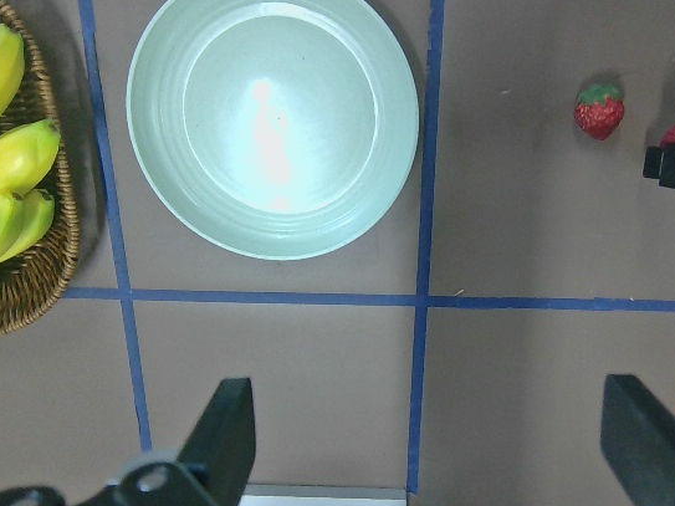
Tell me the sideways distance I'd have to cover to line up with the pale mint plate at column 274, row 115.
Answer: Left by 3.8 inches.
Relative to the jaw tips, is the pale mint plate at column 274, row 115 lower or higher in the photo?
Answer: Higher.
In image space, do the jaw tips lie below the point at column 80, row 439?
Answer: No.
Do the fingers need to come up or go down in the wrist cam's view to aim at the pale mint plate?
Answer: Up.
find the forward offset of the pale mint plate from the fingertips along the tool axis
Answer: 10.7 inches.
